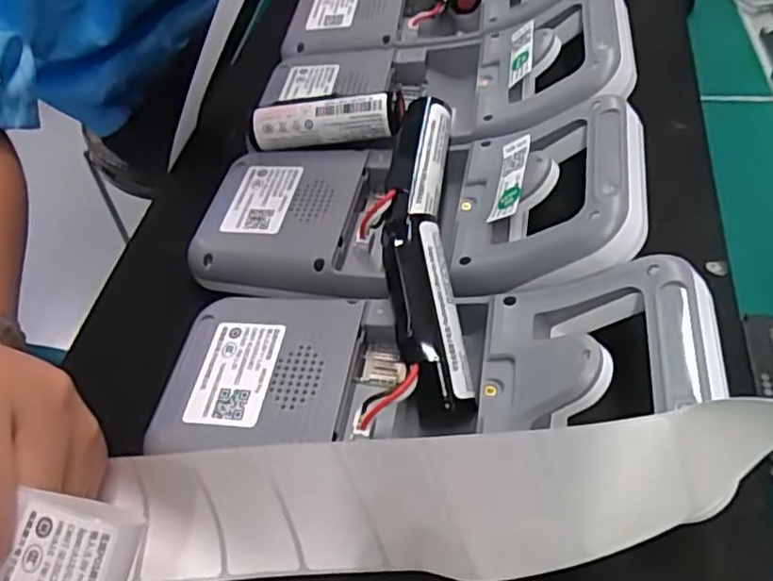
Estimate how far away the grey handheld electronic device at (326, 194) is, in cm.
25.3
